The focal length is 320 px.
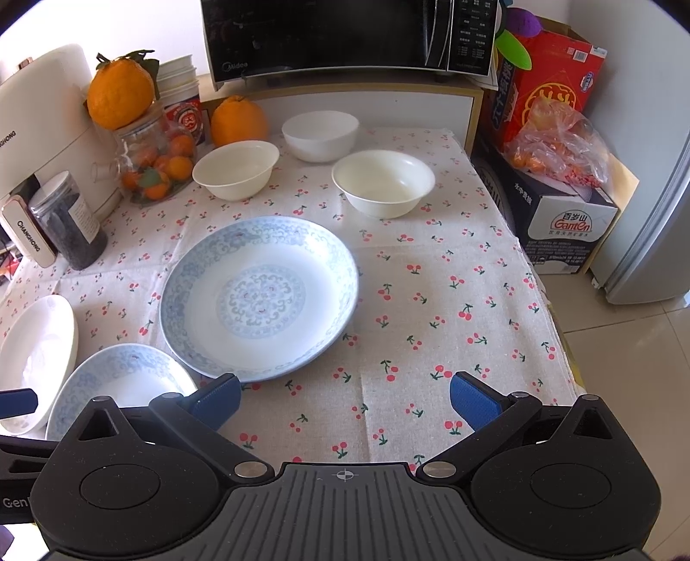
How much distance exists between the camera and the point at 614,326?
591 mm

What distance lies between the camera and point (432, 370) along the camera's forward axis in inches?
9.33

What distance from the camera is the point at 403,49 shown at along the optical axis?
1.194ft

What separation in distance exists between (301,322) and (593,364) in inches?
25.81

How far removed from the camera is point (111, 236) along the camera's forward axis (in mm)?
346

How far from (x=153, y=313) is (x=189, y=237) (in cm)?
10.4

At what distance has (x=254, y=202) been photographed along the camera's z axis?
0.367m

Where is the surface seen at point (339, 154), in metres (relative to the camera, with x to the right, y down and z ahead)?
(-0.009, -0.191, 0.400)

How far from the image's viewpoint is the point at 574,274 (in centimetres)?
68.7

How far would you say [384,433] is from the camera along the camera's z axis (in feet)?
0.683

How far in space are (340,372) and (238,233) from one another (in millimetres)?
171

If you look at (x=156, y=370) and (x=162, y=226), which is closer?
(x=156, y=370)

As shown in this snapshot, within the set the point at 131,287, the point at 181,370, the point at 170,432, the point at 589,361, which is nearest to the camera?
the point at 170,432

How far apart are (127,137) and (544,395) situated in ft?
1.755

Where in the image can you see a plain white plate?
(34, 353)

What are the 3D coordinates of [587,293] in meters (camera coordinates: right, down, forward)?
(0.613, -0.011, 0.651)

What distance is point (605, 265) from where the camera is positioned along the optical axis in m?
0.602

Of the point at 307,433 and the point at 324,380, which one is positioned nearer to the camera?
the point at 307,433

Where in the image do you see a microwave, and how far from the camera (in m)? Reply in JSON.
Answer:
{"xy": [349, 39], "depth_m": 0.351}
